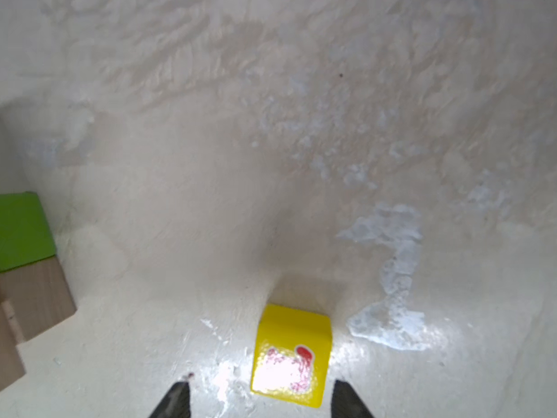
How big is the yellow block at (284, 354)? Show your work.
Real size ≈ 2.8 cm
Edges: (255, 348), (328, 363)
Apparent size = √((328 − 255)² + (363 − 348)²) = 75 px
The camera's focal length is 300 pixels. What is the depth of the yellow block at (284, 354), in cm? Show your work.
Depth = focal length × real size ÷ apparent size = 300 × 2.8 ÷ 75 = 11.2 cm
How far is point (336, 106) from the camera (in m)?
0.118
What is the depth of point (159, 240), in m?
0.140
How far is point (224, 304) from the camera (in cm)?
13.9
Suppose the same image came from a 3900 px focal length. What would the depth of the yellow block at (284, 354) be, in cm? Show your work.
Depth = focal length × real size ÷ apparent size = 3900 × 2.8 ÷ 75 = 145.6 cm
